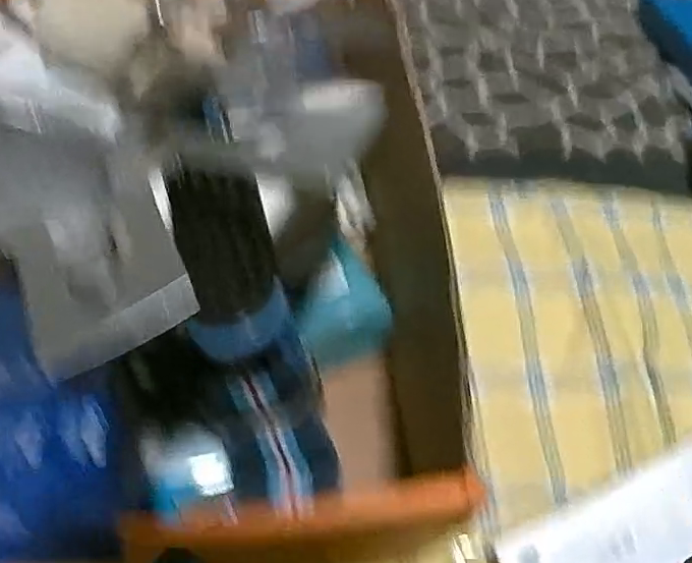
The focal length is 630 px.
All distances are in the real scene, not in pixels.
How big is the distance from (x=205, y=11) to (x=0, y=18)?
0.305 feet

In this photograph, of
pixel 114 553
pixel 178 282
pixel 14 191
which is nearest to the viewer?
pixel 114 553

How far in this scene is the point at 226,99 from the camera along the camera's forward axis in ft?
0.609

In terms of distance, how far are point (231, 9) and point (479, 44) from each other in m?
0.176

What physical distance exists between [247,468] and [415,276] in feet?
0.260

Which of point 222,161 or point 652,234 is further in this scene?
point 652,234

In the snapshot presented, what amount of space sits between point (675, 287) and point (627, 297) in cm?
2.9

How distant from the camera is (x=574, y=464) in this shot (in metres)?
0.211

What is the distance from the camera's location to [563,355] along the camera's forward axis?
0.237m

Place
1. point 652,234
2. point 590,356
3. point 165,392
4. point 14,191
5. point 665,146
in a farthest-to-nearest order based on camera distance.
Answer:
point 665,146 > point 652,234 > point 590,356 > point 165,392 > point 14,191

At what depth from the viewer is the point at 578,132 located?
0.316 m

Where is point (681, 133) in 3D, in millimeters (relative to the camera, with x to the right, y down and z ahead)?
(190, -93, 324)

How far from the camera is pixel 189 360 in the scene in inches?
7.12

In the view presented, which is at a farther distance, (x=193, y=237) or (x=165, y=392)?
(x=165, y=392)

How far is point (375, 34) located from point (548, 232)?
119 mm

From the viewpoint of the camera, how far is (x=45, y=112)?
15.6 centimetres

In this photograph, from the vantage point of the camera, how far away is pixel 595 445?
215 millimetres

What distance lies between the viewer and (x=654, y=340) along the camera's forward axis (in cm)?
24.1

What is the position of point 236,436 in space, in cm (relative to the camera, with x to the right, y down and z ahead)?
(-3.7, 5.0, 20.0)

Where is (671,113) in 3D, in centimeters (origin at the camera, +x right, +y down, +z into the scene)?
(18.9, -10.8, 33.4)

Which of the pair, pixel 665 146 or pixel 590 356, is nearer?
pixel 590 356

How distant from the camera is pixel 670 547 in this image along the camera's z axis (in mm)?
191

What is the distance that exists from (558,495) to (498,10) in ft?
1.031
